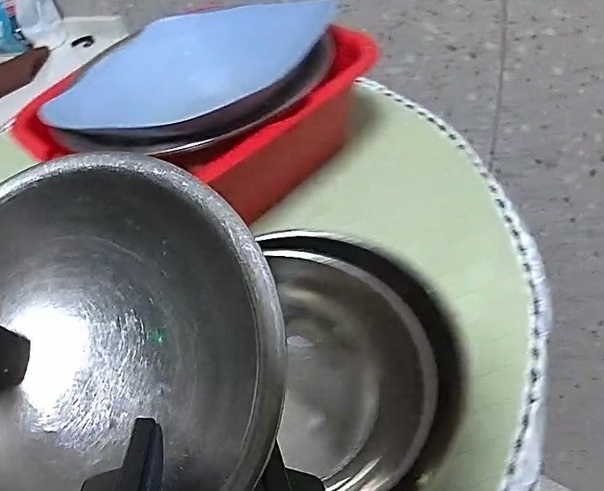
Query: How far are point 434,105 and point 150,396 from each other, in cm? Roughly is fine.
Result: I'd say 57 cm.
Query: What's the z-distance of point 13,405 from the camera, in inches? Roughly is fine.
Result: That's 5 in.
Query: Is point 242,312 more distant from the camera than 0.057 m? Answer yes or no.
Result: yes
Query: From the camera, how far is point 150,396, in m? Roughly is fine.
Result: That's 0.12 m.
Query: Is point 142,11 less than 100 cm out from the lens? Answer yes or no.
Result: yes
